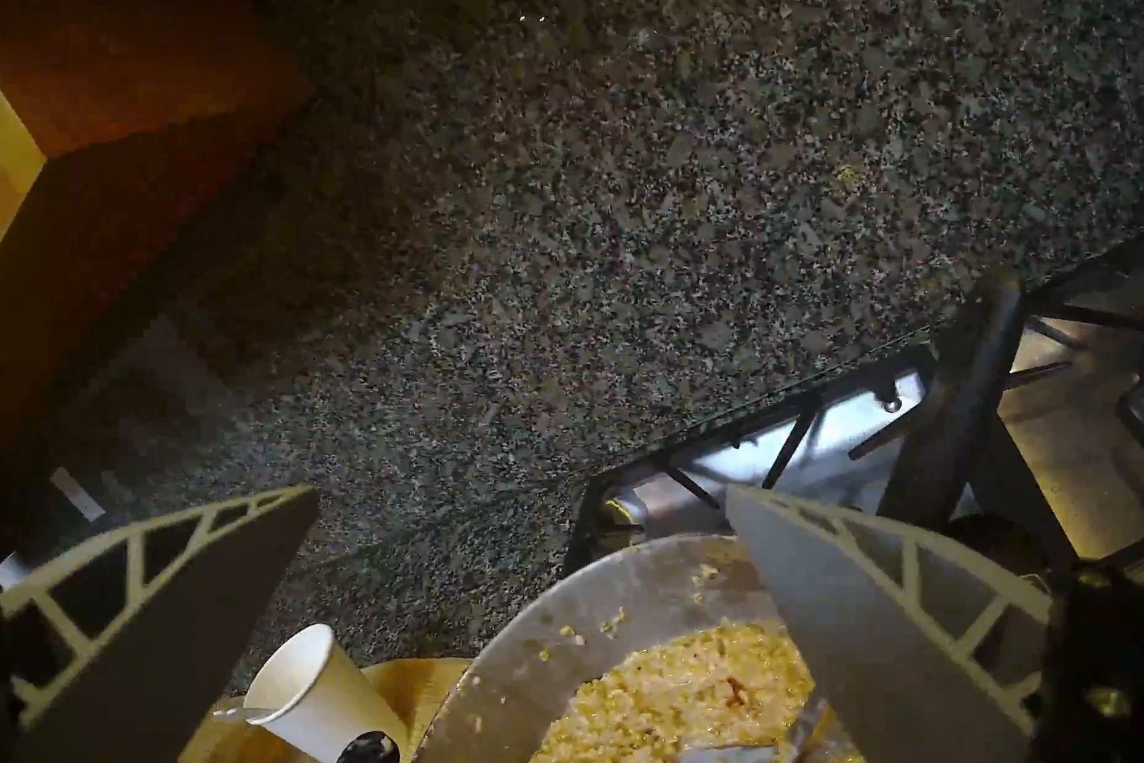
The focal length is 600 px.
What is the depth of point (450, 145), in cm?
51.4
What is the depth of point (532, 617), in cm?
28.2
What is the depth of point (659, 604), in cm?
28.2
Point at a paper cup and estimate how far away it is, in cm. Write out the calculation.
Position in the image: (310, 696)
Edge pixels: (286, 740), (366, 679)
Apparent size = sqrt((366 - 286)^2 + (740 - 679)^2) = 101 px
True size: about 7.1 cm
Distance = focal length * true size / apparent size = 600 * 7.1 / 101 = 42.2 cm
